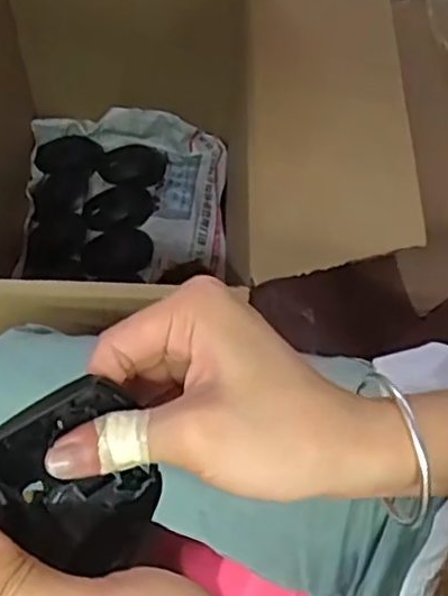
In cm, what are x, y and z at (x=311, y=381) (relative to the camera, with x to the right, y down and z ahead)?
(3.1, 3.0, 25.1)

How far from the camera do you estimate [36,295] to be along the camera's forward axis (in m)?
0.66

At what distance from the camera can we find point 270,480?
0.768 ft

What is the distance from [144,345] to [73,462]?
0.160ft

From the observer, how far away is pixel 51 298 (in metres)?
0.66

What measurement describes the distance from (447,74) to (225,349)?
95.2 centimetres

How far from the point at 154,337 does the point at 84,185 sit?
2.939 feet

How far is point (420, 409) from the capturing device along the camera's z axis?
11.10 inches

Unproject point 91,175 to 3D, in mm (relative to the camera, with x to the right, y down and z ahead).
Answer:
(-218, -202, 1111)

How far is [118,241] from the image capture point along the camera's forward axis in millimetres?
1058

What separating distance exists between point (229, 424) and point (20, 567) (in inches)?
3.13

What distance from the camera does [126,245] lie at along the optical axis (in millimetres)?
1054

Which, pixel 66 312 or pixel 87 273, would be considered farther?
pixel 87 273

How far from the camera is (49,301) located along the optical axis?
2.188 feet

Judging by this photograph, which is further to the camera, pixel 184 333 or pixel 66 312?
pixel 66 312

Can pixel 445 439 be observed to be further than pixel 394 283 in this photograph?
No

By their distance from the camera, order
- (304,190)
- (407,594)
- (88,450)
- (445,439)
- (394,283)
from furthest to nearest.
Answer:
(394,283), (304,190), (407,594), (445,439), (88,450)

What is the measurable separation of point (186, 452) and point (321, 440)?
0.05 metres

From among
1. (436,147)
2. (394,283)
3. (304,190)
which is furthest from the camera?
(436,147)

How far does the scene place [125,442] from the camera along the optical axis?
9.49 inches

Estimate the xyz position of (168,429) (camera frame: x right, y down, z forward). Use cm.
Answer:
(-1.9, 4.4, 23.3)

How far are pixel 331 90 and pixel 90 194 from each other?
20.87 inches

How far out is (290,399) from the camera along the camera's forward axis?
240 mm
